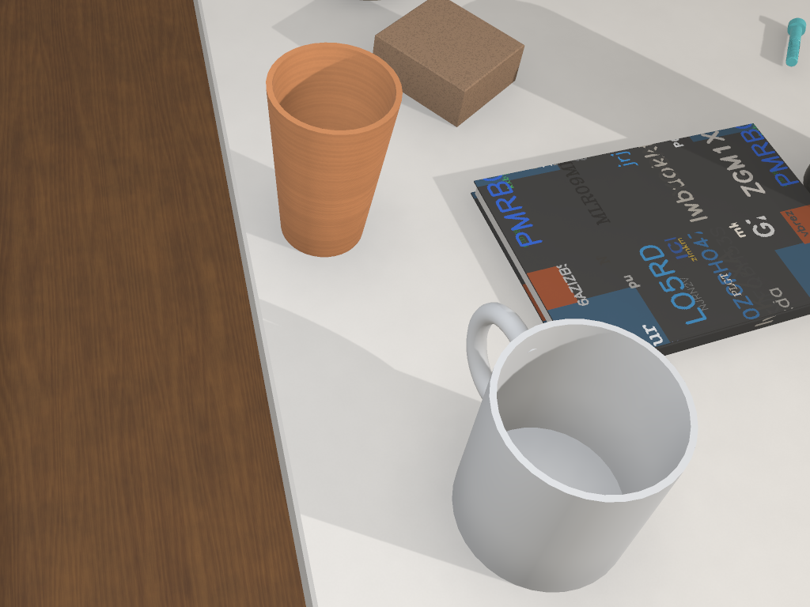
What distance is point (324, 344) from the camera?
1.711ft

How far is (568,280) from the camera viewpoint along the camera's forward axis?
1.818 ft

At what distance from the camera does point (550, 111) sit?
2.140 feet

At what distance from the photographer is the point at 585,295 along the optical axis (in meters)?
0.549

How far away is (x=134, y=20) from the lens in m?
1.981

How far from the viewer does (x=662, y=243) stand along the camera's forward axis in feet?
1.902

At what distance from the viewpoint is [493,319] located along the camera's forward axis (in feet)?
1.481

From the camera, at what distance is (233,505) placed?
55.05 inches

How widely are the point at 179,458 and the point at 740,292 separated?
1028 mm

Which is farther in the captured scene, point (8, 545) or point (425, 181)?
point (8, 545)

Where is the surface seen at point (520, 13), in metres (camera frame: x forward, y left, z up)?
(0.711, -0.081, 0.204)

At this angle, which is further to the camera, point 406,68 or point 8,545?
point 8,545

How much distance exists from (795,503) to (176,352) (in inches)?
45.99

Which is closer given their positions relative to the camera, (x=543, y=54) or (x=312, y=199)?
(x=312, y=199)

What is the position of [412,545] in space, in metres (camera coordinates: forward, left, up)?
(0.462, -0.003, -0.111)

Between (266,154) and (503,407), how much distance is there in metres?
0.225

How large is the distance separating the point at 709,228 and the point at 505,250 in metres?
0.123

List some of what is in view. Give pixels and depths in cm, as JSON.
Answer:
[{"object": "cup", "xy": [324, 160], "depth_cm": 48.5}, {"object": "box", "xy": [448, 58], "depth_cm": 62.4}]
